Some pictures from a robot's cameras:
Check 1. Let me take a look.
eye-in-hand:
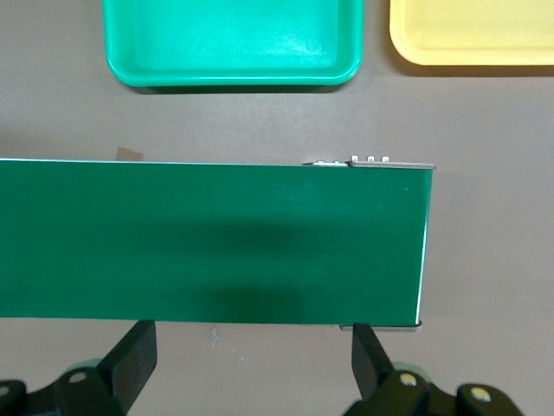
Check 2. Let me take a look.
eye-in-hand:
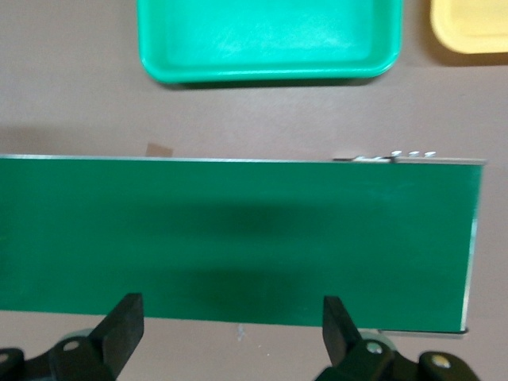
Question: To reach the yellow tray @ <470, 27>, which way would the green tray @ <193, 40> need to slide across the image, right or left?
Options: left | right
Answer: right

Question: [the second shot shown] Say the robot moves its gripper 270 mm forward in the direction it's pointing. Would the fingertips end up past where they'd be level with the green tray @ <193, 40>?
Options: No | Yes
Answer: Yes

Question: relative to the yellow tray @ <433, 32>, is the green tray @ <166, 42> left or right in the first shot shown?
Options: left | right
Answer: left

